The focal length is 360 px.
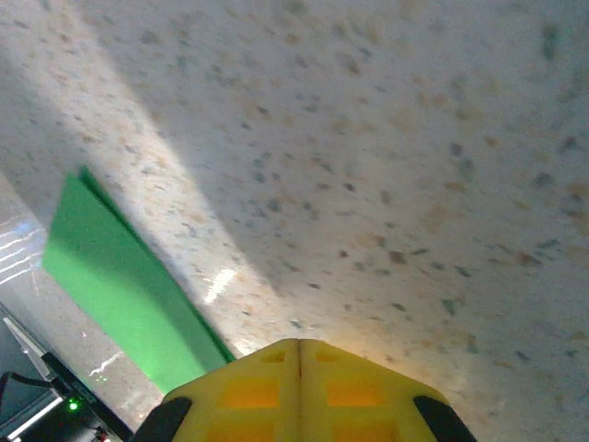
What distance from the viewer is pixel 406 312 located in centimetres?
7.2

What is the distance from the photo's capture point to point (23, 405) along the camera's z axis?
67.4 cm

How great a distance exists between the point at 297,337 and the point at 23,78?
13.0 cm

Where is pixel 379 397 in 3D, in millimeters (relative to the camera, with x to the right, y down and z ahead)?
(16, 32, 67)

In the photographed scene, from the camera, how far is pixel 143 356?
19.9cm

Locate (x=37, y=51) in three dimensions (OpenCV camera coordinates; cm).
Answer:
(-8.0, -5.4, 11.1)

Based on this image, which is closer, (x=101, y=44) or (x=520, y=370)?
(x=520, y=370)

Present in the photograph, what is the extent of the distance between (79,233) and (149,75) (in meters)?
0.109

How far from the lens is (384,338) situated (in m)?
0.079

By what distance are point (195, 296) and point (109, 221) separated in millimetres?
46

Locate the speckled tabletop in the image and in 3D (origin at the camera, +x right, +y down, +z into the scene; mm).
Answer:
(368, 138), at (12, -14, 59)

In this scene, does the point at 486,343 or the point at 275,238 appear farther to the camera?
the point at 275,238

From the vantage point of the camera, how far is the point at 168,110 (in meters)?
0.086

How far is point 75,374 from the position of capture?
41.4 centimetres

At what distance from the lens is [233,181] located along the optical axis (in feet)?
0.278

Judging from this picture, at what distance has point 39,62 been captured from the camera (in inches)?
4.49

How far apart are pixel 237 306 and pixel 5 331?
709mm

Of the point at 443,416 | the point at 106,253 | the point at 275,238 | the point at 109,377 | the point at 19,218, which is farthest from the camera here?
the point at 109,377
